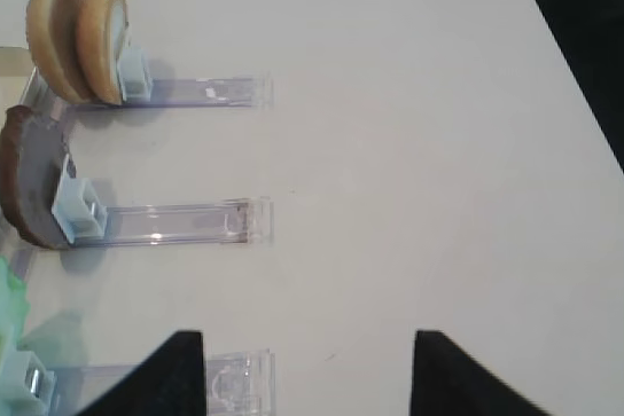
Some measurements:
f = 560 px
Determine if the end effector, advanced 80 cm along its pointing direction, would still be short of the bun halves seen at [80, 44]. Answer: No
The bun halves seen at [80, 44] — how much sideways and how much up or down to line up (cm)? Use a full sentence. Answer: Aligning the claw with the bun halves seen at [80, 44] in the gripper frame takes 16.6 cm left and 5.7 cm up.
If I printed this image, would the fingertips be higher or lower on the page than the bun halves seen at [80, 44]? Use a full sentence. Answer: In the image, the fingertips appear lower than the bun halves seen at [80, 44].
